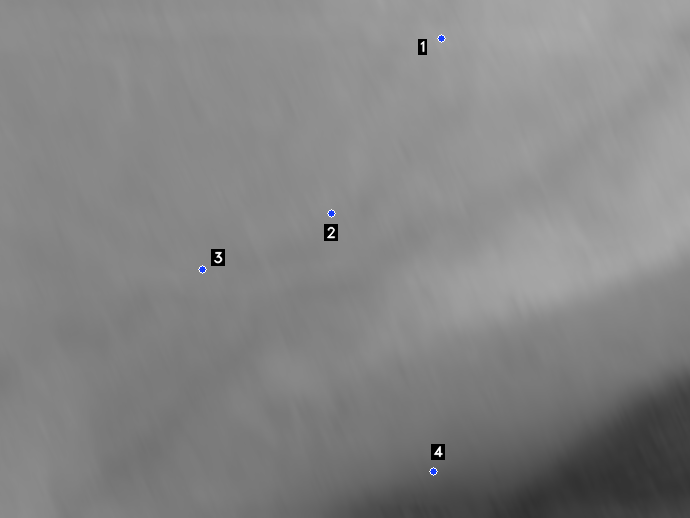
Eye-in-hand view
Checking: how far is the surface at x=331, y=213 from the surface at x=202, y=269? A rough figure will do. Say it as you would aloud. one centimetre
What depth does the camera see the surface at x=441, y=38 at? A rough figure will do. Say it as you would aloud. eight centimetres
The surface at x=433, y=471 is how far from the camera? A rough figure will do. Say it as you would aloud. ten centimetres
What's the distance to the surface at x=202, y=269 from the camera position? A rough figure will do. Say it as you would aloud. eight centimetres
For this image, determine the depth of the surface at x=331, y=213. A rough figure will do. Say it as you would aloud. eight centimetres
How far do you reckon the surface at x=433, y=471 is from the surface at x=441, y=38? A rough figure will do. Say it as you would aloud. four centimetres
